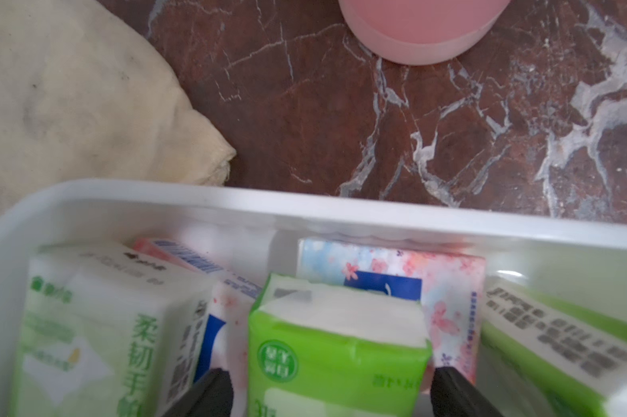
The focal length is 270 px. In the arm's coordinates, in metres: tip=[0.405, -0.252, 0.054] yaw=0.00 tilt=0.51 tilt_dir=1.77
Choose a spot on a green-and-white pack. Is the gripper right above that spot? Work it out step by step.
Green-and-white pack: at (334, 407)
Where the gripper would land: (330, 380)
Error right in the picture ≈ 0.004 m
Error up in the picture ≈ 0.002 m
Picture right, in the arm's axes = (cos(yaw), sin(yaw)) = (cos(0.00), sin(0.00)) = (1.000, 0.000)
Picture up, in the arm's axes = (-sin(yaw), cos(yaw)) = (0.000, 1.000)
Move = error right * picture right + error up * picture up = 0.004 * (1.000, 0.000) + 0.002 * (0.000, 1.000) = (0.004, 0.002) m
New position = tip + move = (0.405, -0.252) + (0.004, 0.002) = (0.409, -0.250) m
Length of the move = sqrt(0.004^2 + 0.002^2) = 0.004 m
Lined up (within 0.02 m)? 0.004 < 0.02, so yes
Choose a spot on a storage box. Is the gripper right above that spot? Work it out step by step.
Storage box: at (322, 202)
Where the gripper would land: (330, 380)
Error right in the picture ≈ 0.001 m
Error up in the picture ≈ 0.056 m
Picture right, in the arm's axes = (cos(yaw), sin(yaw)) = (cos(0.00), sin(0.00)) = (1.000, 0.000)
Picture up, in the arm's axes = (-sin(yaw), cos(yaw)) = (0.000, 1.000)
Move = error right * picture right + error up * picture up = 0.001 * (1.000, 0.000) + 0.056 * (0.000, 1.000) = (0.001, 0.056) m
New position = tip + move = (0.405, -0.252) + (0.001, 0.056) = (0.406, -0.196) m
Length of the move = sqrt(0.001^2 + 0.056^2) = 0.056 m
Lined up (within 0.02 m)? 0.056 >= 0.02, so no
